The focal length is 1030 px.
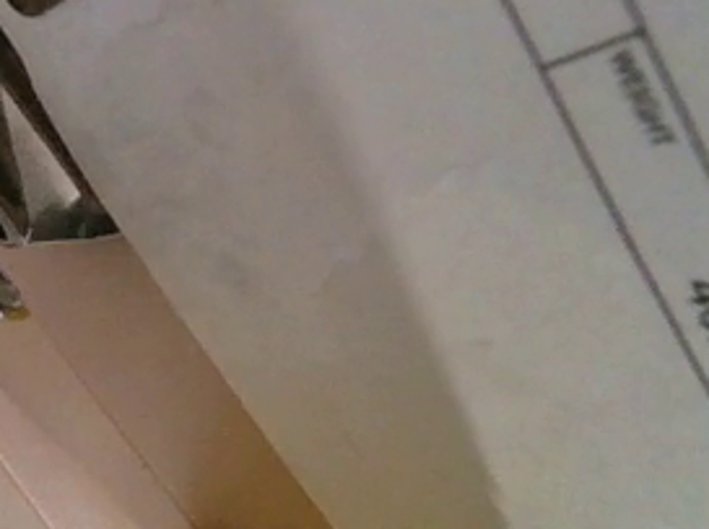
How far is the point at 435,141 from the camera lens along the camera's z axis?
5.4 cm

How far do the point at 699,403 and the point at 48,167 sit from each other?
43 millimetres

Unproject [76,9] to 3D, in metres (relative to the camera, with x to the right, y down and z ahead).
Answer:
(-0.017, -0.015, 0.059)

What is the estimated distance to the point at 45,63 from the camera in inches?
2.49

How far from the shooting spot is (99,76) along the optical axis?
62 millimetres

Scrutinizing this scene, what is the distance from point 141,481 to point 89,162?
36mm

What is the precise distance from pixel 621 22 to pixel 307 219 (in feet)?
0.074

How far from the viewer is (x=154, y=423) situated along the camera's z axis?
3.33 inches

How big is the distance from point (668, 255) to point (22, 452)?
7.1 cm

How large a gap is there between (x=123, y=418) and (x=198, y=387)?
0.040 feet

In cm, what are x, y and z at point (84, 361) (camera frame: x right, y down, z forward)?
(-2.3, 0.8, 8.4)

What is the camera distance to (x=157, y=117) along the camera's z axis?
62mm

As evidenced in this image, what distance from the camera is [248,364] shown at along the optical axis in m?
0.073

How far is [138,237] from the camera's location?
0.070 metres

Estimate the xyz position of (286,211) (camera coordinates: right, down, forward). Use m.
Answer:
(-0.004, -0.003, 0.062)

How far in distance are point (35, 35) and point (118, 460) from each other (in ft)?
0.144

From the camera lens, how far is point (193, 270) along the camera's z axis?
6.9cm

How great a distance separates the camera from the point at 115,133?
2.53 inches
